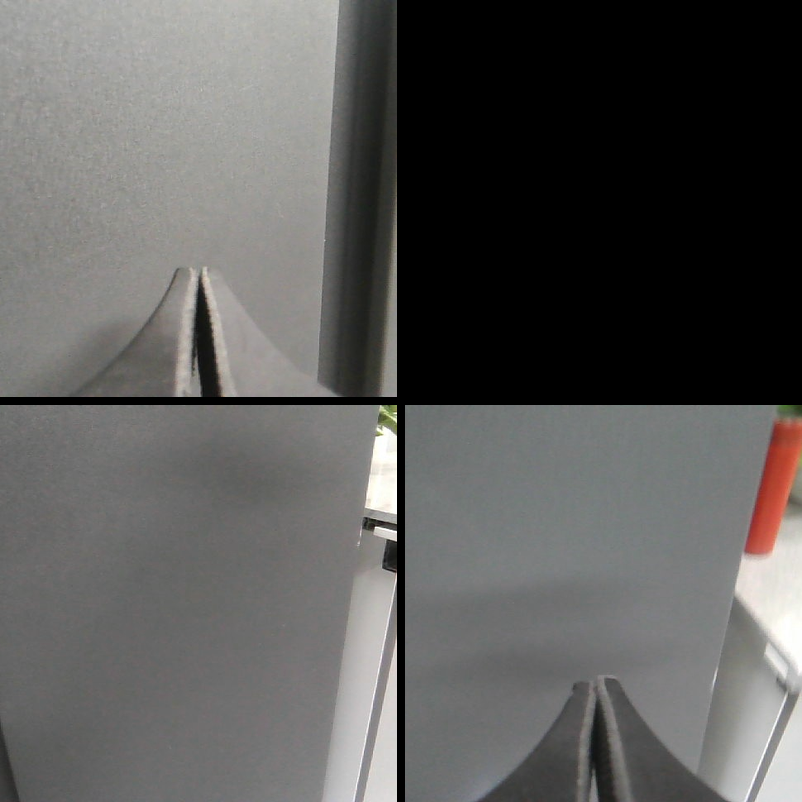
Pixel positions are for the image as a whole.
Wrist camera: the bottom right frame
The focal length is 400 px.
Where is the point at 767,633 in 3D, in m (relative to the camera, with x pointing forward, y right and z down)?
(0.554, 0.221, 0.041)

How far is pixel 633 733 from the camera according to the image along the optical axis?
8.4cm

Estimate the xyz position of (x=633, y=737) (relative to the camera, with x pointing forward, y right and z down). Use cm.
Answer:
(8.3, 0.6, 2.7)

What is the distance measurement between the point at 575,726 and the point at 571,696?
13mm

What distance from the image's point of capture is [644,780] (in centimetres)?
6.8

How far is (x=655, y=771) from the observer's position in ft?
0.232

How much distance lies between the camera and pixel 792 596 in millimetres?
599

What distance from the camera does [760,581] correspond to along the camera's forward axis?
62.9 cm

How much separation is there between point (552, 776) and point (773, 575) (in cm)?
63.8

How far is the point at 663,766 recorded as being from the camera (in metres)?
0.073

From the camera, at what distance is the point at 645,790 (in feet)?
0.213

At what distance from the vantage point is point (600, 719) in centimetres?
9.4

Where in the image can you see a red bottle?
(775, 484)

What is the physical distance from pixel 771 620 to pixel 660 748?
1.756ft
